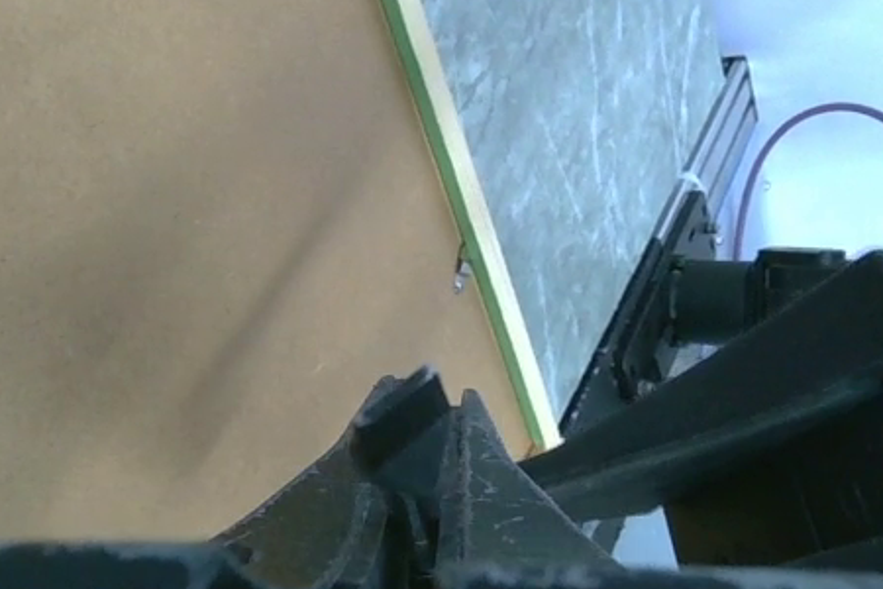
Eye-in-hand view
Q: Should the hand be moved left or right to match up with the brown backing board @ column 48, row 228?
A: left
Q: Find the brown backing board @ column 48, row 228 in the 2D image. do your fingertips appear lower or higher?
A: lower
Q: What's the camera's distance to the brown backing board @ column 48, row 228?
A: 22.4 cm
